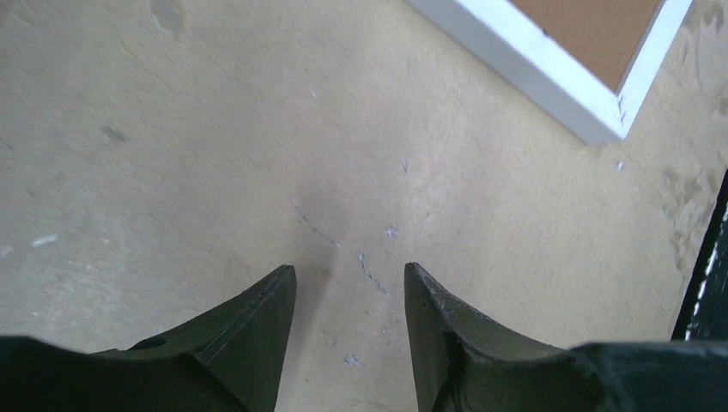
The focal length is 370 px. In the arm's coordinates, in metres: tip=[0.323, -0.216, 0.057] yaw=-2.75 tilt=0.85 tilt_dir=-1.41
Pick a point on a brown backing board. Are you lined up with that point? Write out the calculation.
Brown backing board: pixel (597, 27)
Where the gripper would land, going straight down: (332, 257)
Offset right in the image ≈ 0.151 m
Offset up in the image ≈ 0.130 m
Image right, in the arm's axes = (cos(yaw), sin(yaw)) = (cos(-2.75), sin(-2.75)) = (-0.924, -0.382)
Image up, in the arm's axes = (-sin(yaw), cos(yaw)) = (0.382, -0.924)
Move = offset right × image right + offset up × image up = 0.151 × (-0.924, -0.382) + 0.130 × (0.382, -0.924) = (-0.090, -0.178) m
Target = tip + move = (0.323, -0.216) + (-0.090, -0.178) = (0.233, -0.394) m
Length of the move = √((-0.090)² + (-0.178)²) = 0.199 m
Lined up (within 0.02 m)? 0.199 ≥ 0.02, so no
